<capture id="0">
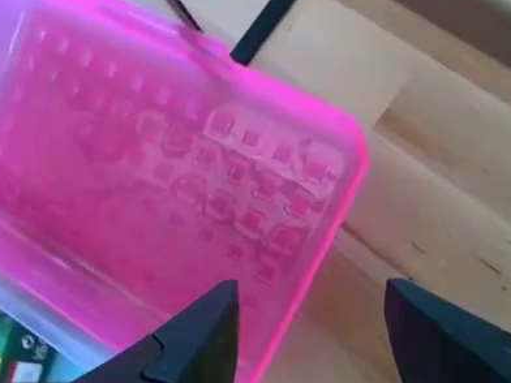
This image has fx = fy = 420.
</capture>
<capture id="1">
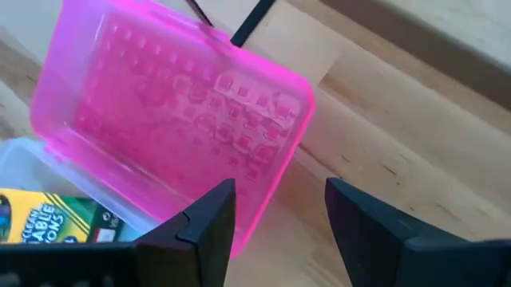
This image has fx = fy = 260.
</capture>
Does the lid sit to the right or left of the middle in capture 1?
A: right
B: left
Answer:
B: left
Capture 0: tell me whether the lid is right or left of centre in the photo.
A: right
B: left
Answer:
B: left
